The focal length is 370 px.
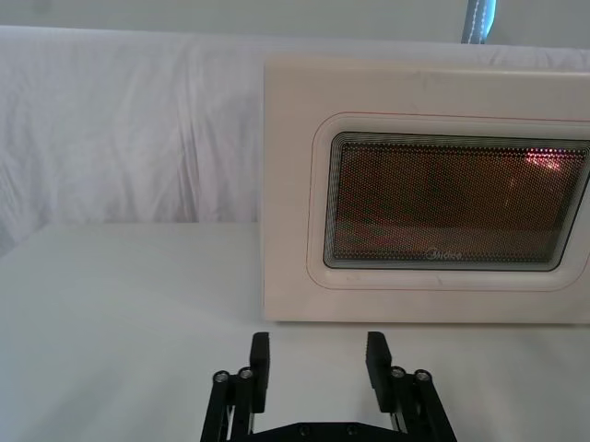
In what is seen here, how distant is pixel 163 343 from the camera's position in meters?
0.351

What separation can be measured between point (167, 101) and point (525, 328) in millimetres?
603

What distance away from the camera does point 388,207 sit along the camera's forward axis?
1.069ft

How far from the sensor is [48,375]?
0.311 m

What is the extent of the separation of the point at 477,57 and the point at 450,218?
1.487 ft

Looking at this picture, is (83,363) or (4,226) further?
(4,226)

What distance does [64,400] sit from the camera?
0.288 metres

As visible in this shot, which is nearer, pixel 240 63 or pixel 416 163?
pixel 416 163

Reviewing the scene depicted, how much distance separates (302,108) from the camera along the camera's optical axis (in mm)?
280

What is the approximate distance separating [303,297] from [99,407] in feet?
0.618

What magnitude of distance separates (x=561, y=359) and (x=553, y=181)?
0.167m

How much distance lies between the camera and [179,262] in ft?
1.624

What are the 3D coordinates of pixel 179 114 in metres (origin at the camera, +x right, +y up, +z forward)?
(-0.202, 0.184, 0.623)

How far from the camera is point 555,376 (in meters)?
0.322

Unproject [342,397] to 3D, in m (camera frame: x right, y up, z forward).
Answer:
(0.037, -0.143, 0.297)

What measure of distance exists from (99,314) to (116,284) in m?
0.060

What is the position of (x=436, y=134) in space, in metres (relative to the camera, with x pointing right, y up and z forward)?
(0.116, 0.073, 0.305)

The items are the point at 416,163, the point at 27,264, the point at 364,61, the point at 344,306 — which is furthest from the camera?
the point at 27,264

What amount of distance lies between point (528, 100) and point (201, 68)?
488 millimetres

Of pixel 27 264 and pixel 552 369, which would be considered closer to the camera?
pixel 552 369

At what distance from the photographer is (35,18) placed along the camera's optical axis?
0.742 metres

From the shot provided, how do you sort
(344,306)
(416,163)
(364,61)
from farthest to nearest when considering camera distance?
(344,306)
(416,163)
(364,61)

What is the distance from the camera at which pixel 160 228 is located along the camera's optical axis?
1.955 feet
